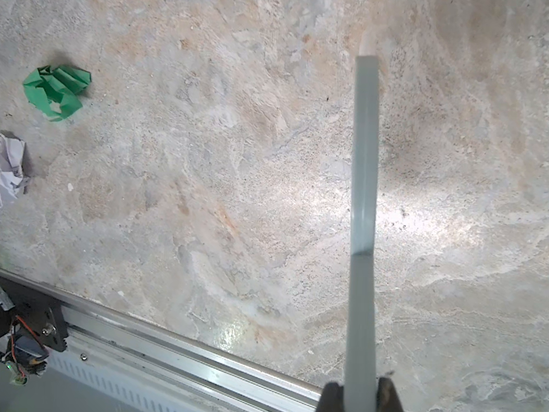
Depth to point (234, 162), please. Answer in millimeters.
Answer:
285 millimeters
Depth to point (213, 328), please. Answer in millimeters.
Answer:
369 millimeters
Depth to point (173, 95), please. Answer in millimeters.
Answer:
291 millimeters
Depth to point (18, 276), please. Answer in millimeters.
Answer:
521 millimeters
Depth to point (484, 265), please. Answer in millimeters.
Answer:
210 millimeters
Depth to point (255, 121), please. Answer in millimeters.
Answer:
262 millimeters
